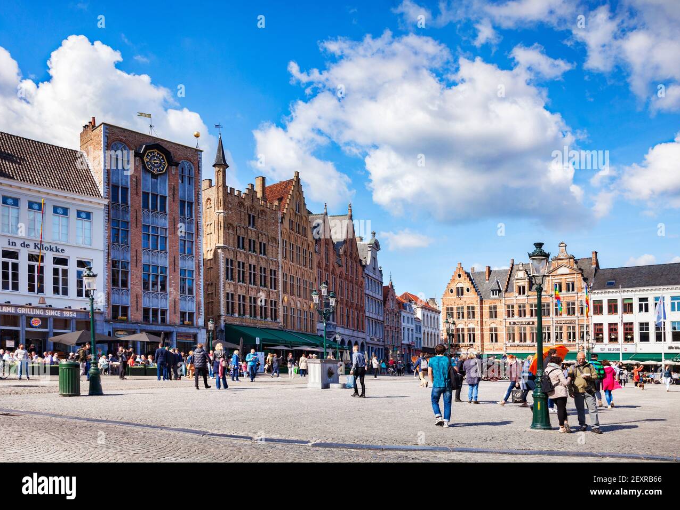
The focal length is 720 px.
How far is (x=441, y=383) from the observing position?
12956mm

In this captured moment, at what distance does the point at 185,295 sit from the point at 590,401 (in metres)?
40.4

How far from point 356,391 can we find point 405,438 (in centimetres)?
1169

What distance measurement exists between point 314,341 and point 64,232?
26135 mm

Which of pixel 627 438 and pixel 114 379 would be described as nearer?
pixel 627 438

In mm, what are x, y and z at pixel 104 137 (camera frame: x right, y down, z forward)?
(-14834, -7382, 45476)

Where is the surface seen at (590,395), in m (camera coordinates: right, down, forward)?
(4.48, 2.50, 12.86)

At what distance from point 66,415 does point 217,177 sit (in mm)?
40954

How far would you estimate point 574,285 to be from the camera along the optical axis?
79809 mm

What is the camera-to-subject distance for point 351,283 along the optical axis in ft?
260

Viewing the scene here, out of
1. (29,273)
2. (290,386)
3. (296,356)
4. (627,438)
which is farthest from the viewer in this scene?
(296,356)

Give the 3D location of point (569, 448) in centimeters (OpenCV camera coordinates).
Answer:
(326, 275, 1023)

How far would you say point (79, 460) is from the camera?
828 centimetres

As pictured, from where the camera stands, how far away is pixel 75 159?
45605 mm

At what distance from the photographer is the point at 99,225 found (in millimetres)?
44694

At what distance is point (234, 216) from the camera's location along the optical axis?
182ft

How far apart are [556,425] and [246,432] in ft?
19.9

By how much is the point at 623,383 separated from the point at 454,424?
3705 cm

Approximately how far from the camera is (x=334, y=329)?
2793 inches

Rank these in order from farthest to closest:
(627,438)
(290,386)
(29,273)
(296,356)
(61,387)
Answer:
(296,356) > (29,273) > (290,386) > (61,387) > (627,438)

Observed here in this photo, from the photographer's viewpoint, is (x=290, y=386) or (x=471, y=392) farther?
(x=290, y=386)

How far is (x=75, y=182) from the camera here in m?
44.0

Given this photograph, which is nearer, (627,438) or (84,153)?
(627,438)
